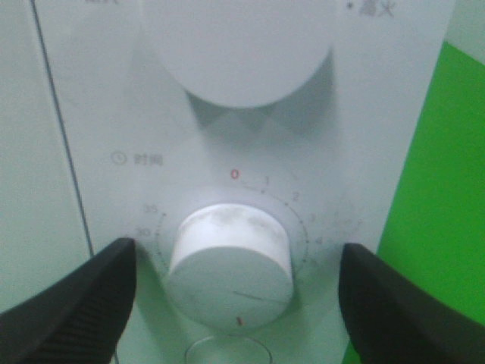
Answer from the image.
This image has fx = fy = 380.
The distance between the lens and the round button near (228, 352) is 15.1 cm.
The distance between the lens and the surface at (337, 52) is 9.0 cm.
The distance between the lens and the surface at (110, 180) is 11.0 cm.
